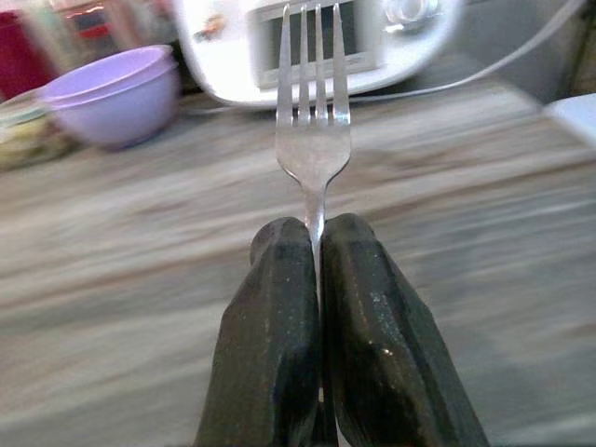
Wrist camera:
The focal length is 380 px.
Q1. What's the depth to the metal fork @ [314, 149]? (in centimetres) No need to be exact. Number only.
A1. 12

Q2. Is distance camera to pixel [75, 96] smaller than 80 cm?
A2. Yes.

Q3. Which is closer to the camera if you compare pixel [332, 395] and pixel [133, 323]?
A3. pixel [332, 395]

Q4. I'm trying to tell which is farther from the camera, pixel [342, 397] or pixel [206, 173].
A4. pixel [206, 173]

